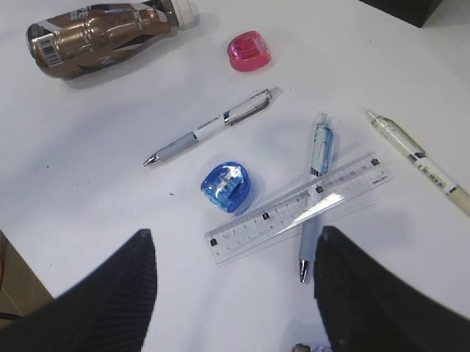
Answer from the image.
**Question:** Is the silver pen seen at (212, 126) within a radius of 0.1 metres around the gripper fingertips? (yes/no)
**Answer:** No.

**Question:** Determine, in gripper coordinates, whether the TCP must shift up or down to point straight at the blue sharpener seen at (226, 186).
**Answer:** down

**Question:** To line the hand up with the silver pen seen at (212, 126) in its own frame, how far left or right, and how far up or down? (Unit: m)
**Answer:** 0.015 to the left and 0.037 down

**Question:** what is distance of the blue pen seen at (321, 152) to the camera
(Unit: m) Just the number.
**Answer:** 0.315

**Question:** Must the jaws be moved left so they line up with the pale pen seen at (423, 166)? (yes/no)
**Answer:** No.

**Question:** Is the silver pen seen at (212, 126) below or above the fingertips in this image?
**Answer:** Above.

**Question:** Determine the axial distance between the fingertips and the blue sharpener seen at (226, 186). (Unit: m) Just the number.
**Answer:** 0.170

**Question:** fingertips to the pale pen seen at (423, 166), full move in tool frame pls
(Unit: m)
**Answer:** 0.159 to the right, 0.053 down and 0.166 forward

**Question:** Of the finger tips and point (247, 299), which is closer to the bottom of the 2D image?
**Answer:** Point (247, 299).

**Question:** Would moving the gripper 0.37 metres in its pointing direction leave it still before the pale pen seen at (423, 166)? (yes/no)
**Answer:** No.

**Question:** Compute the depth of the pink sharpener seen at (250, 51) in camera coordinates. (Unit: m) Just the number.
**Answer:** 0.362

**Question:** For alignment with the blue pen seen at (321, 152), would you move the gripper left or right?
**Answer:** right

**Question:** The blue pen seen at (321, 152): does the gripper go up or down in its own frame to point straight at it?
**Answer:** down

